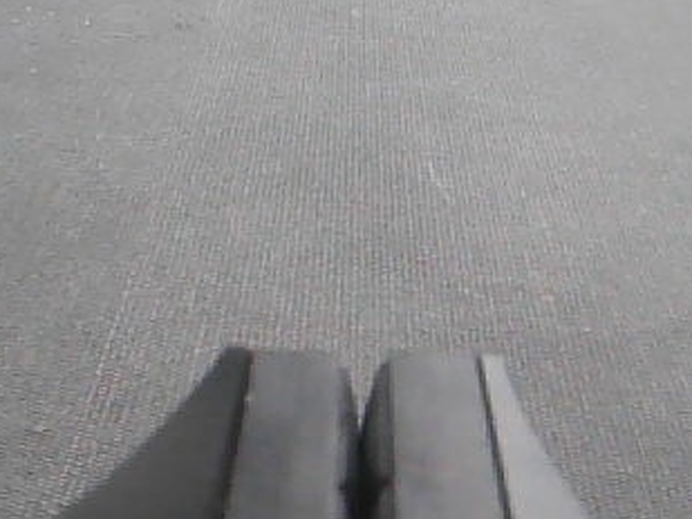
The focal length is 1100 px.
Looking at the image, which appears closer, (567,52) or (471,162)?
(471,162)

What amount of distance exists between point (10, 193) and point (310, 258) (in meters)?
0.11

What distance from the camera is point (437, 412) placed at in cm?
10.7

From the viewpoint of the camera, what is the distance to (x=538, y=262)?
0.37 m

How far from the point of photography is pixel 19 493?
0.26 meters

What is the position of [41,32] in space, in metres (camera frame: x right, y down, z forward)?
(-0.137, -0.103, 0.493)

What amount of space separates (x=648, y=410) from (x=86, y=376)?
15.3cm

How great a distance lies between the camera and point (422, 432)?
10.3 cm

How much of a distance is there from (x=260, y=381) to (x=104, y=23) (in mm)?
430

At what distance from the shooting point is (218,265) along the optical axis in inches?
13.66

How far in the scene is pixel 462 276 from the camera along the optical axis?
0.36m

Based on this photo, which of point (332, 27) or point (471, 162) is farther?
point (332, 27)

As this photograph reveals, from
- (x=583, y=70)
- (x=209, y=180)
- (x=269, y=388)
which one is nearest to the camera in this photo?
(x=269, y=388)

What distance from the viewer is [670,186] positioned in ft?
1.41

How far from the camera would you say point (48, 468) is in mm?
267

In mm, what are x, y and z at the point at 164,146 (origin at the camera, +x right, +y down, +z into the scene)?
(-68, -43, 412)

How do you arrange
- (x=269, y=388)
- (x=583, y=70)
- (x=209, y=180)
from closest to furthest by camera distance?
(x=269, y=388) → (x=209, y=180) → (x=583, y=70)

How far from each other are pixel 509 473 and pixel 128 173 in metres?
0.31

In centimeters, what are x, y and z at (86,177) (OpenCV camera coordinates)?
(-9.1, -2.9, 38.7)

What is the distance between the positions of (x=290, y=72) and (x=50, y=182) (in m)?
0.14

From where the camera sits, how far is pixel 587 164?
17.16 inches

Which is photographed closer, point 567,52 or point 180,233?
point 180,233
